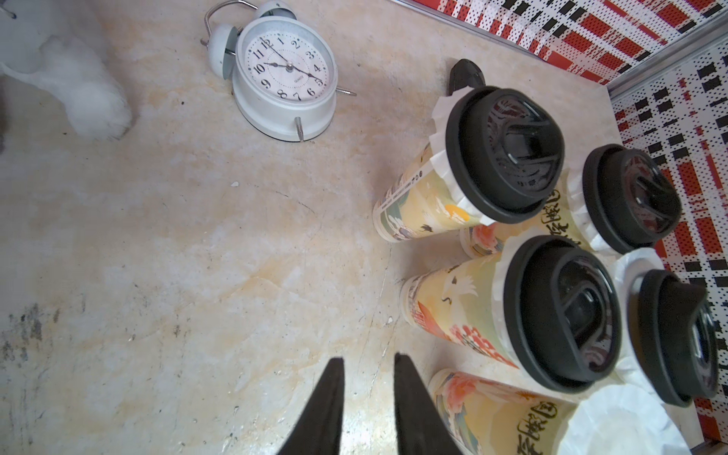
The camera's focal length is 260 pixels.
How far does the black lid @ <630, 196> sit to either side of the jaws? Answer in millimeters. 199 mm to the right
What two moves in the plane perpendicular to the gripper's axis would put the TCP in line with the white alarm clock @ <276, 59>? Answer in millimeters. 97 mm to the left; 112 mm up
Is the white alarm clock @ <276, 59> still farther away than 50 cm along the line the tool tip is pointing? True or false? False
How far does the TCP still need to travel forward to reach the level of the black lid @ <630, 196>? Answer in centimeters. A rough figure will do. 12 cm
